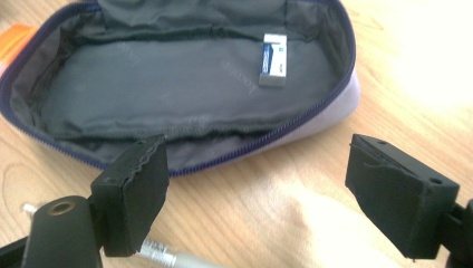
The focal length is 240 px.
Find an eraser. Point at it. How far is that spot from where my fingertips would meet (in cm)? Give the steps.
Where the fingertips would meet: pixel (255, 147), depth ≈ 11.2 cm
Eraser: pixel (273, 59), depth ≈ 17.0 cm
Forward = object depth − fingertip depth = 17.0 − 11.2 = 5.8 cm
Right of the fingertips ≈ 1.8 cm
Down from the fingertips ≈ -5.8 cm
Total distance = √(forward² + right² + down²) = √(5.8² + 1.8² + (-5.8)²) = 8.4 cm
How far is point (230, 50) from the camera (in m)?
0.189
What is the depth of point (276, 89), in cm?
16.7
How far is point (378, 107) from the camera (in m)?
0.174
